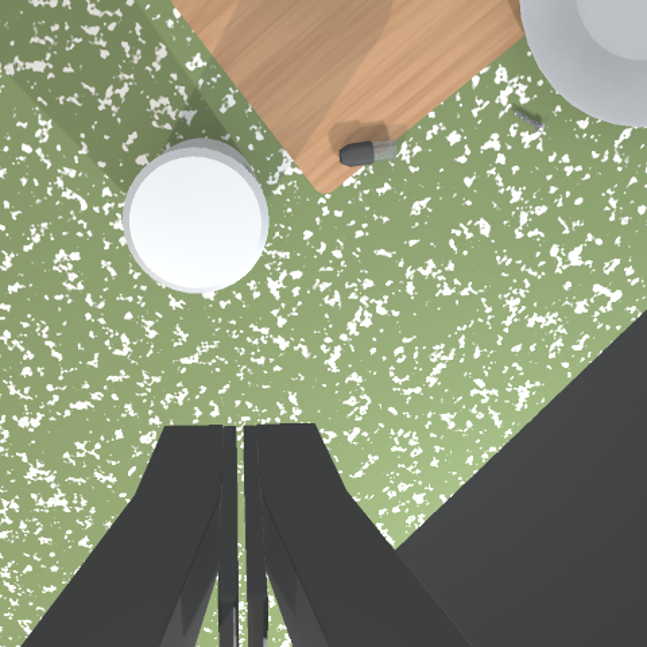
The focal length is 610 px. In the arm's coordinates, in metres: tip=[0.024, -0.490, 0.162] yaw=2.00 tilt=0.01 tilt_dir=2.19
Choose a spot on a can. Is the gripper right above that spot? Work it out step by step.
Can: pixel (196, 217)
Going straight down, the gripper lands at: (230, 225)
Error right in the picture ≈ -0.017 m
Error up in the picture ≈ 0.003 m
Picture right, in the arm's axes = (cos(yaw), sin(yaw)) = (cos(2.00), sin(2.00)) = (-0.416, 0.909)
Picture up, in the arm's axes = (-sin(yaw), cos(yaw)) = (-0.909, -0.416)
Move = error right × picture right + error up × picture up = -0.017 × (-0.416, 0.909) + 0.003 × (-0.909, -0.416) = (0.004, -0.017) m
Goal = tip + move = (0.024, -0.490) + (0.004, -0.017) = (0.028, -0.507) m
Distance to move = √(0.004² + (-0.017)²) = 0.017 m
Lined up (within 0.02 m)? 0.017 < 0.02, so yes
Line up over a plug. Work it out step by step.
Plug: pixel (367, 152)
Going straight down, the gripper lands at: (230, 225)
Error right in the picture ≈ 0.089 m
Error up in the picture ≈ 0.028 m
Picture right, in the arm's axes = (cos(yaw), sin(yaw)) = (cos(2.00), sin(2.00)) = (-0.416, 0.909)
Picture up, in the arm's axes = (-sin(yaw), cos(yaw)) = (-0.909, -0.416)
Move = error right × picture right + error up × picture up = 0.089 × (-0.416, 0.909) + 0.028 × (-0.909, -0.416) = (-0.062, 0.069) m
Goal = tip + move = (0.024, -0.490) + (-0.062, 0.069) = (-0.038, -0.421) m
Distance to move = √((-0.062)² + 0.069²) = 0.093 m
Lined up to begin with (within 0.02 m)? 0.093 ≥ 0.02, so no
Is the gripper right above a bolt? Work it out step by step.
Bolt: pixel (531, 121)
Going straight down, the gripper lands at: (230, 225)
Error right in the picture ≈ 0.198 m
Error up in the picture ≈ 0.045 m
Picture right, in the arm's axes = (cos(yaw), sin(yaw)) = (cos(2.00), sin(2.00)) = (-0.416, 0.909)
Picture up, in the arm's axes = (-sin(yaw), cos(yaw)) = (-0.909, -0.416)
Move = error right × picture right + error up × picture up = 0.198 × (-0.416, 0.909) + 0.045 × (-0.909, -0.416) = (-0.123, 0.161) m
Goal = tip + move = (0.024, -0.490) + (-0.123, 0.161) = (-0.099, -0.329) m
Distance to move = √((-0.123)² + 0.161²) = 0.203 m
Lined up (within 0.02 m)? 0.203 ≥ 0.02, so no
